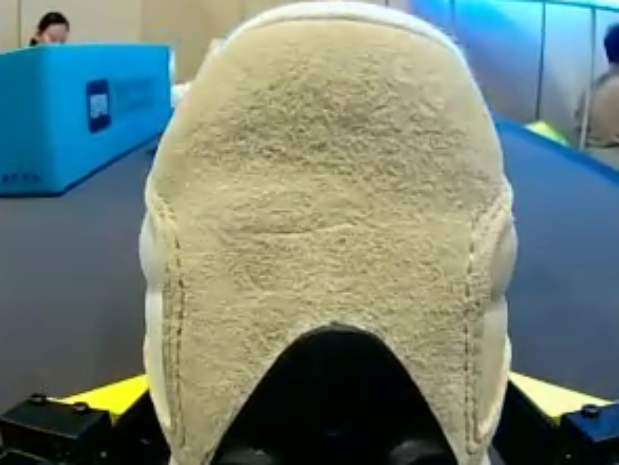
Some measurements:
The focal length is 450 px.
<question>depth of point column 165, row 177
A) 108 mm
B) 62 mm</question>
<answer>B) 62 mm</answer>
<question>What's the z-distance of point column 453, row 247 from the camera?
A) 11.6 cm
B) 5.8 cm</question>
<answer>B) 5.8 cm</answer>
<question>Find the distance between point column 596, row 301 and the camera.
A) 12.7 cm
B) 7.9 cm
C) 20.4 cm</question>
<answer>C) 20.4 cm</answer>
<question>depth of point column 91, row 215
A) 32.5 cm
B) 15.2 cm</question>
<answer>A) 32.5 cm</answer>
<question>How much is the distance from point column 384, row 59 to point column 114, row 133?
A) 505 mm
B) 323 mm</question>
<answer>A) 505 mm</answer>
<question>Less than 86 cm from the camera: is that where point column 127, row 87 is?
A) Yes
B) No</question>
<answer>A) Yes</answer>
